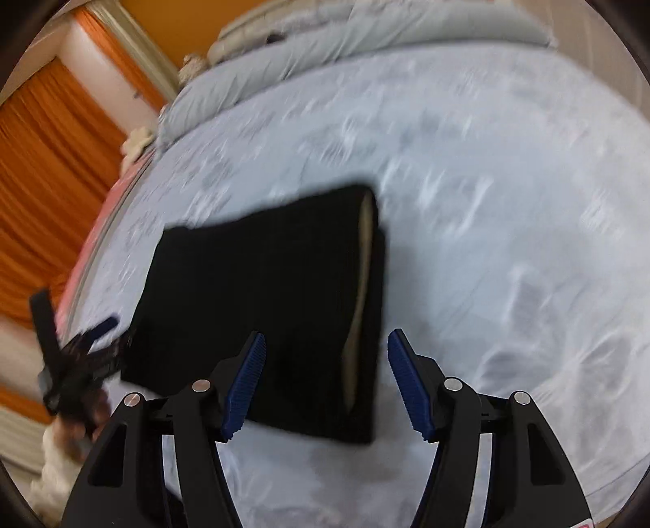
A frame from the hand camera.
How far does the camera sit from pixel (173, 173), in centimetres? 65.5
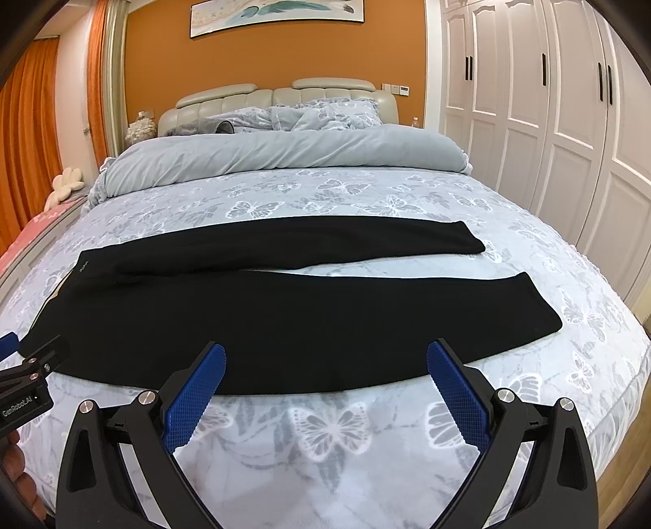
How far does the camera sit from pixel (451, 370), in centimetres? 8.9
